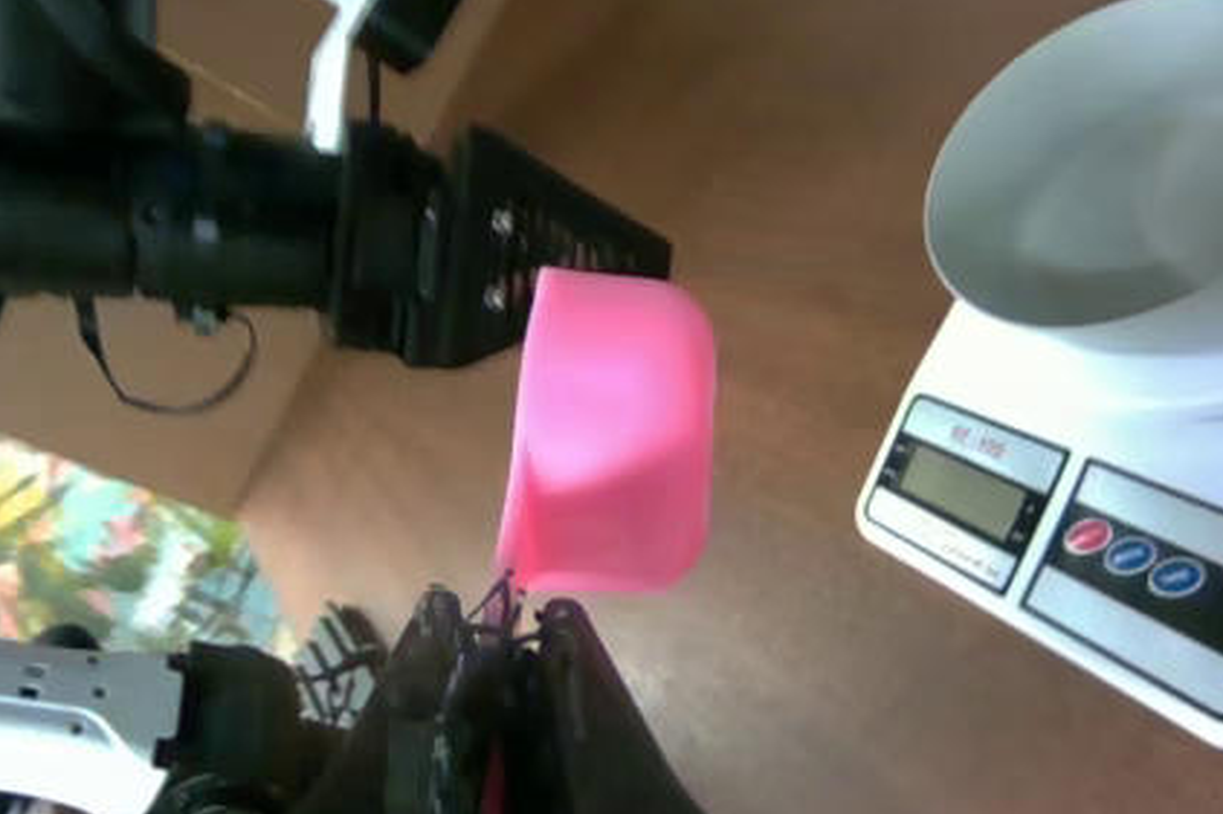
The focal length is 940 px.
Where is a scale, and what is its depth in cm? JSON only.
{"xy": [1149, 499], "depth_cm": 29.5}
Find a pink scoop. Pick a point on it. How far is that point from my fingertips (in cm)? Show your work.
Where the fingertips would meet: pixel (517, 645), depth ≈ 9.5 cm
Pink scoop: pixel (615, 404), depth ≈ 10.6 cm
Forward = object depth - fingertip depth = 10.6 - 9.5 = 1.1 cm
Right of the fingertips ≈ 1.1 cm
Down from the fingertips ≈ -2.3 cm
Total distance = sqrt(forward^2 + right^2 + down^2) = sqrt(1.1^2 + 1.1^2 + (-2.3)^2) = 2.8 cm
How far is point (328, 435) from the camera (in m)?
0.902
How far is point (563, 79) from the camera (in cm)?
84.2
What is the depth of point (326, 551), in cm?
79.7
